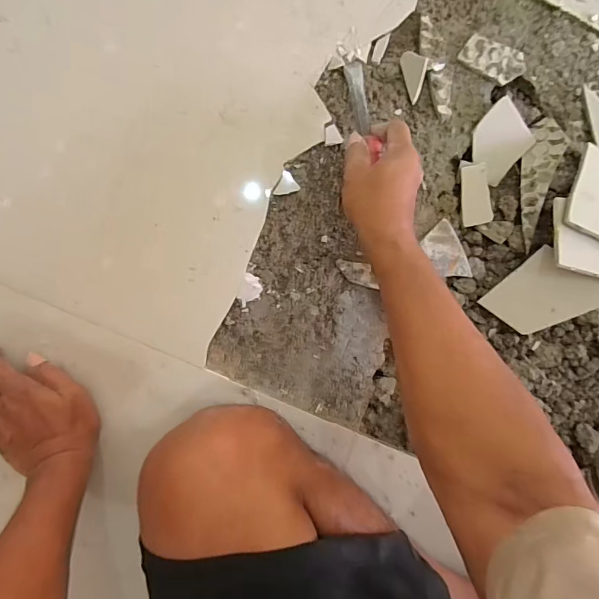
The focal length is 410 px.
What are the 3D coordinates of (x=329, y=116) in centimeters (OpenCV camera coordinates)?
(3.6, -22.1, 50.0)

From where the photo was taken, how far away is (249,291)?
1.622 feet

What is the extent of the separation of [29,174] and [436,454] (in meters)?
0.501

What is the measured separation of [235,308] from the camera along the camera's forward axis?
0.494 metres

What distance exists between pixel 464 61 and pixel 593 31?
7.09 inches

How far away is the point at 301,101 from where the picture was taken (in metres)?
0.496

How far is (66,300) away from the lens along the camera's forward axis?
472mm

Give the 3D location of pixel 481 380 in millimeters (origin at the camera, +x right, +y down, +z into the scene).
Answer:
(139, 62, 316)

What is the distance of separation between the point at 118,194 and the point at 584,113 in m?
0.589

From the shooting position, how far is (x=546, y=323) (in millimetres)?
515

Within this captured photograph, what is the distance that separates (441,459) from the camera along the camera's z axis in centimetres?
32.4

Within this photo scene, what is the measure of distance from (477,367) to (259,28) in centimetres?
45.3

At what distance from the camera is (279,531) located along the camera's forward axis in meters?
0.344

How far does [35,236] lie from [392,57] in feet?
1.547

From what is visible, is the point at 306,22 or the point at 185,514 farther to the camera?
the point at 306,22

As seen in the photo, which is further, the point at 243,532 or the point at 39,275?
the point at 39,275

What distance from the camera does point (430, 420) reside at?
0.335 m

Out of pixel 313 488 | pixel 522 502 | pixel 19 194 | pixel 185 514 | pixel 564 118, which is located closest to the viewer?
pixel 522 502

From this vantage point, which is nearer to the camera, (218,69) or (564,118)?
(218,69)

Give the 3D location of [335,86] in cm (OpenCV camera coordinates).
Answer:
(4.4, -26.2, 50.8)

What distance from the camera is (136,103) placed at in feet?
1.583

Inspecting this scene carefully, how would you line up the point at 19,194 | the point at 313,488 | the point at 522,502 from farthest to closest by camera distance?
the point at 19,194 > the point at 313,488 > the point at 522,502

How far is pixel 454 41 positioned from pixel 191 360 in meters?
0.511
